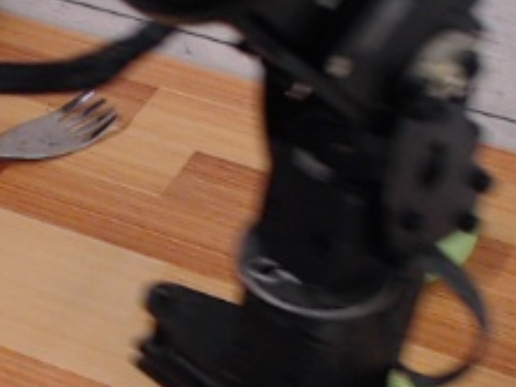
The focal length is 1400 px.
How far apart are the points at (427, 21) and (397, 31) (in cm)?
0.8
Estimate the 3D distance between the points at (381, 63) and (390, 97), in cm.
1.1
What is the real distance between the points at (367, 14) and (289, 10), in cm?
1.9
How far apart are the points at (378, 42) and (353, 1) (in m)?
0.009
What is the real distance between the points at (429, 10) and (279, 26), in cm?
3.5
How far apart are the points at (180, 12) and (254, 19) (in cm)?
2.1
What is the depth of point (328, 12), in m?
0.26
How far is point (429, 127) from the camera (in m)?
0.30
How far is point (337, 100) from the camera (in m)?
0.27
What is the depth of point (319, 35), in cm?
26.4
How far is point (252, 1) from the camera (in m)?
0.22
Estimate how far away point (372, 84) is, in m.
0.27
